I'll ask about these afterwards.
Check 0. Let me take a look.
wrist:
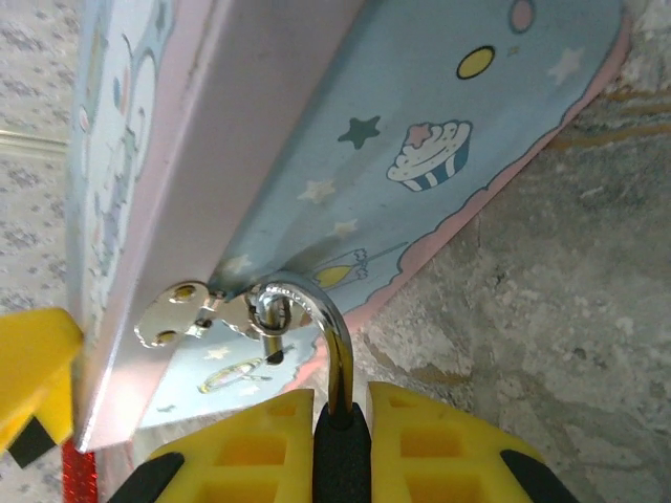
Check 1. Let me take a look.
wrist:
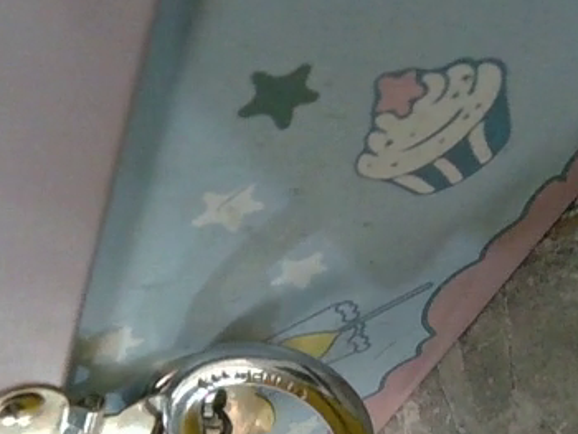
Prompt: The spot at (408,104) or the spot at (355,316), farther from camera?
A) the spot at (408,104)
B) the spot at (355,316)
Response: B

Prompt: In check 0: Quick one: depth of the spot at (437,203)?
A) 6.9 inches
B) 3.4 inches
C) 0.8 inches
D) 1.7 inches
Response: B

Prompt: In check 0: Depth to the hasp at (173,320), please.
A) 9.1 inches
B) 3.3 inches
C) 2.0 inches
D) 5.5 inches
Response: B

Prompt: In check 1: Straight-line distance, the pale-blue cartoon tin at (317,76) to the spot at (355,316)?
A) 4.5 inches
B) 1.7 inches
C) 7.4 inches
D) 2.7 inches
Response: B

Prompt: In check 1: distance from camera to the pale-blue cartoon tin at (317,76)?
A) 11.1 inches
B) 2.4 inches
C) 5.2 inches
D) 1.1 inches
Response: B

